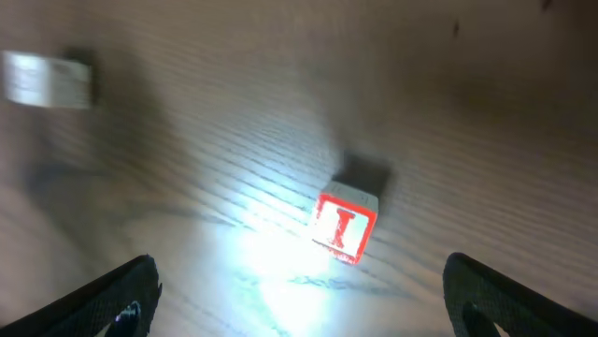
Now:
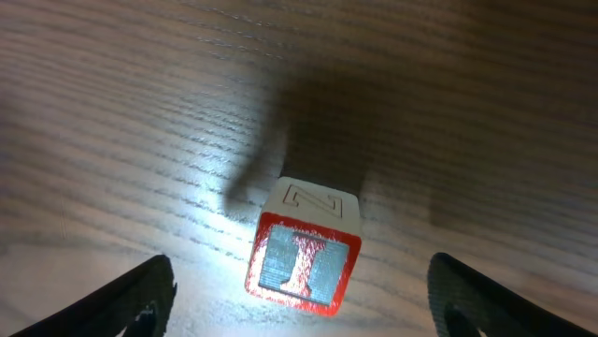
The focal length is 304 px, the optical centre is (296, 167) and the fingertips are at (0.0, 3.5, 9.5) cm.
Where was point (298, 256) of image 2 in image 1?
[338, 223]
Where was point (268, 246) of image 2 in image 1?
[322, 215]
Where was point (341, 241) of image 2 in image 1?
[364, 215]
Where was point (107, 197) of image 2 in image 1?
[216, 185]
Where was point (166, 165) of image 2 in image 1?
[257, 167]
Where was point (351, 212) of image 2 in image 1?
[372, 202]
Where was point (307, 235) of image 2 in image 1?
[345, 210]
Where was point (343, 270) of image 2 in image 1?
[364, 233]
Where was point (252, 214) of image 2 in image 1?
[310, 205]
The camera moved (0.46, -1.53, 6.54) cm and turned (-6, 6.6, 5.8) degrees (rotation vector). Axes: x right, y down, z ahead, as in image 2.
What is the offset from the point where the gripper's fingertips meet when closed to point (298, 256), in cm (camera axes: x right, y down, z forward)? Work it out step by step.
In image 1: (338, 223)
Lens distortion: small
Corrected for the turn = (338, 223) rotated by (6, -6.6, -5.8) degrees = (306, 188)
Shift in y = 188 - 256 = -68 px
Pixels from centre = 188 - 167 = 21 px
Depth = (focal length * move down - pixels from centre * move ahead) / shift = (304 * (-1.53) - 21 * 6.54) / (-68) = (-465.12 - 137.34) / (-68) = -602.46 / (-68) = 8.9 cm
Right of the camera = (x - centre x) * depth / focal length = (298 - 296) * 8.9 / 304 = 0.1 cm
Down from the camera = (y - centre y) * depth / focal length = (256 - 167) * 8.9 / 304 = 2.6 cm
From the fingertips = (right, down, depth) - fingertips = (0.1, 2.6, 8.9) - (0.0, 3.5, 9.5) = (0.1, -0.9, -0.6) cm
Between the fingers? maybe
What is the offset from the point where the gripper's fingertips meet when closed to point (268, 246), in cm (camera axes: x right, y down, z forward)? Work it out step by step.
In image 1: (322, 215)
Lens distortion: small
Corrected for the turn = (322, 215) rotated by (6, -6.6, -5.8) degrees = (290, 182)
Shift in y = 182 - 246 = -64 px
Pixels from centre = 182 - 167 = 15 px
Depth = (focal length * move down - pixels from centre * move ahead) / shift = (304 * (-1.53) - 15 * 6.54) / (-64) = (-465.12 - 98.1) / (-64) = -563.22 / (-64) = 8.8 cm
Right of the camera = (x - centre x) * depth / focal length = (268 - 296) * 8.8 / 304 = -0.8 cm
Down from the camera = (y - centre y) * depth / focal length = (246 - 167) * 8.8 / 304 = 2.3 cm
From the fingertips = (right, down, depth) - fingertips = (-0.8, 2.3, 8.8) - (0.0, 3.5, 9.5) = (-0.8, -1.2, -0.7) cm
Between the fingers? maybe
